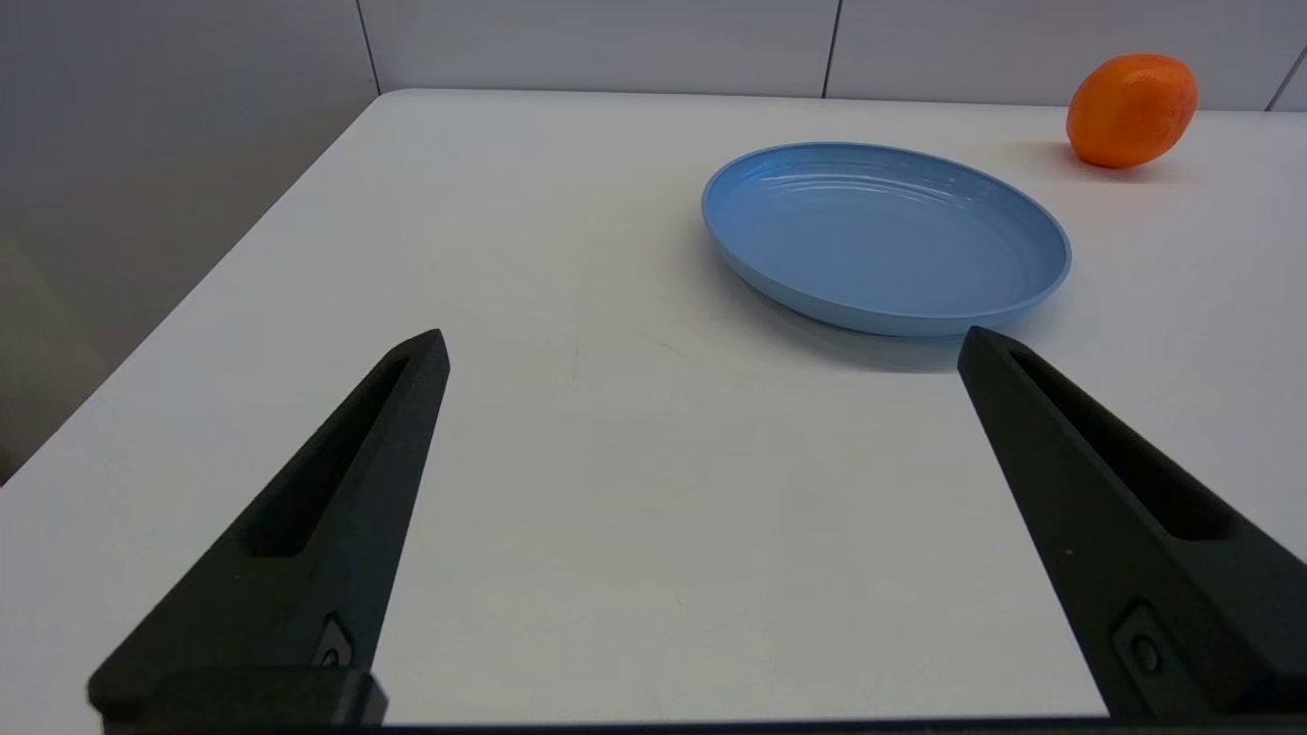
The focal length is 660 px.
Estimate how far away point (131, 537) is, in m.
0.23
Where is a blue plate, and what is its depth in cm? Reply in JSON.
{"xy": [873, 233], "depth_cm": 40.0}
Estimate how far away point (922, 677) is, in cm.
20.3
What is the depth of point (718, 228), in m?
0.37
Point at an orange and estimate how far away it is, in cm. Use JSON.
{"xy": [1136, 98], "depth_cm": 44.6}
